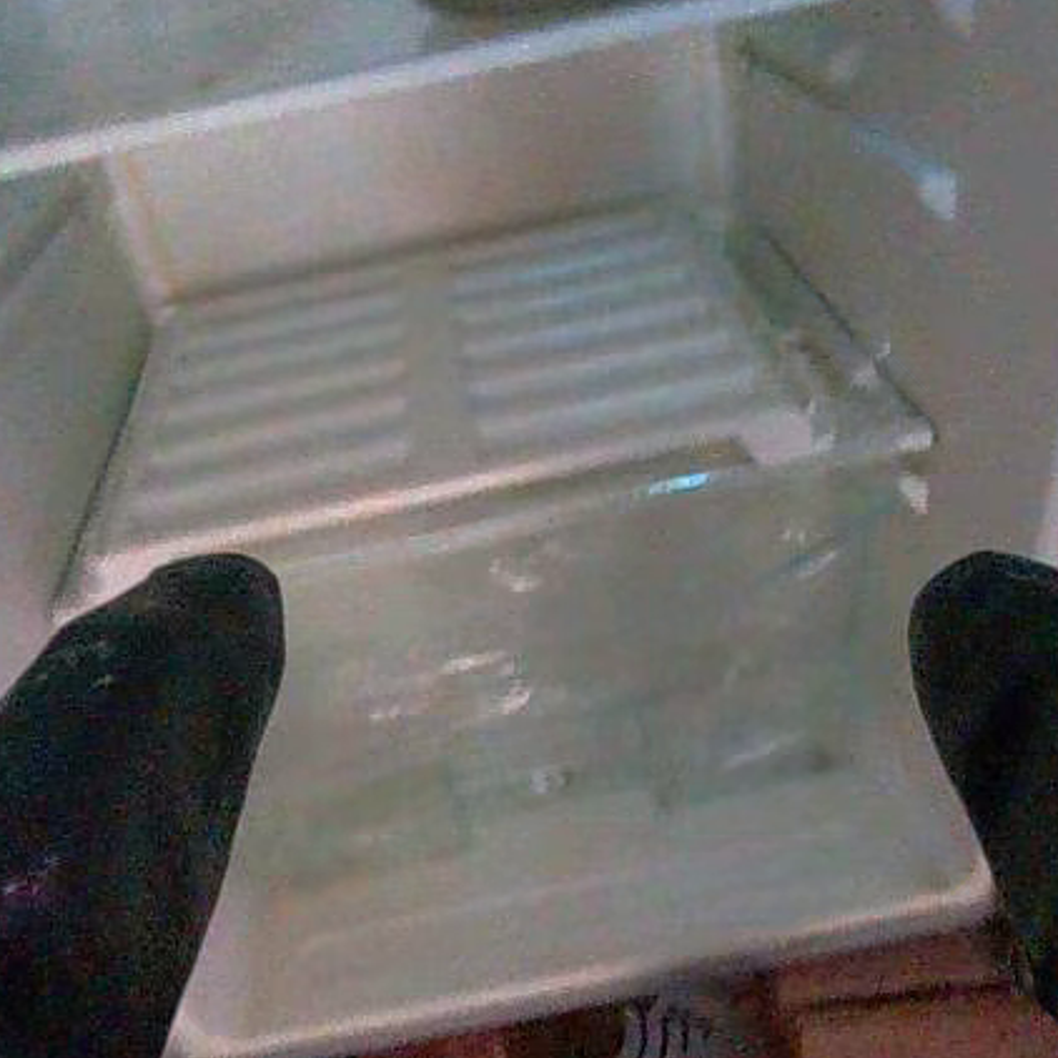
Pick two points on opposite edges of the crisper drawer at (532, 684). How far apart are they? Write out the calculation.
Physical size ≈ 40.1 cm
Endpoints: (443, 248), (597, 997)
Apparent size = √((597 − 443)² + (997 − 248)²) = 765 px
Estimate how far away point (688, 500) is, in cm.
42.7
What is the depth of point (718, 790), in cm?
56.0
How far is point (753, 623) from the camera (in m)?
0.491
